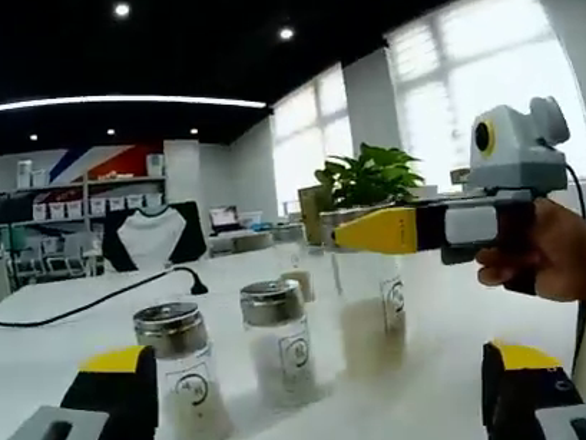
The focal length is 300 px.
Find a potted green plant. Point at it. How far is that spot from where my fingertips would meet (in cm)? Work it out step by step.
Where the fingertips would meet: pixel (316, 333), depth ≈ 12.4 cm
Potted green plant: pixel (367, 177), depth ≈ 100.7 cm
Ahead = object depth - fingertip depth = 100.7 - 12.4 = 88.3 cm
Right of the fingertips ≈ 15.6 cm
Down from the fingertips ≈ -18.5 cm
Distance = sqrt(ahead^2 + right^2 + down^2) = sqrt(88.3^2 + 15.6^2 + (-18.5)^2) = 91.6 cm
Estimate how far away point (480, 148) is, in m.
0.207
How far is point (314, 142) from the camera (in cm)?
372.7
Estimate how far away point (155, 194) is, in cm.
443.5
